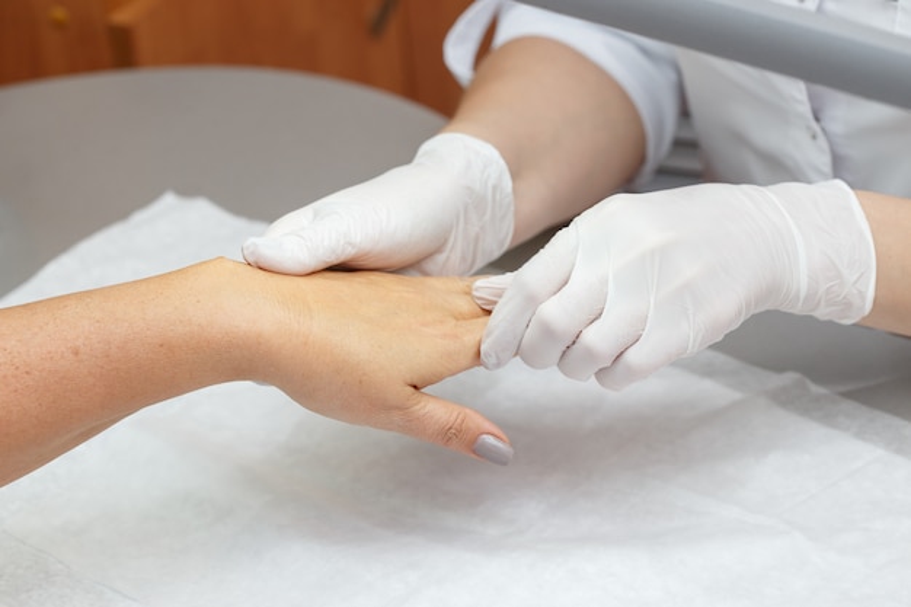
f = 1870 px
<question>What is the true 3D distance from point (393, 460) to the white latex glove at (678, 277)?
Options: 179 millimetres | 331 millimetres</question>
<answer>179 millimetres</answer>
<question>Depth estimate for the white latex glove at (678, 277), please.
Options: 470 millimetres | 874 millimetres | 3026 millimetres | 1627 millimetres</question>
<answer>874 millimetres</answer>
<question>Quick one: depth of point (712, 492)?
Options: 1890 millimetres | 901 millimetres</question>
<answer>901 millimetres</answer>
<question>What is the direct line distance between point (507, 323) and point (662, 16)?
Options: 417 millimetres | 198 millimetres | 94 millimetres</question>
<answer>198 millimetres</answer>
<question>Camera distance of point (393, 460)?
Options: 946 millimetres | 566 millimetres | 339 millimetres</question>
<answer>946 millimetres</answer>
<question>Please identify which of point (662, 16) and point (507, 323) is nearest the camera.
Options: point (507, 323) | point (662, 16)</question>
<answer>point (662, 16)</answer>
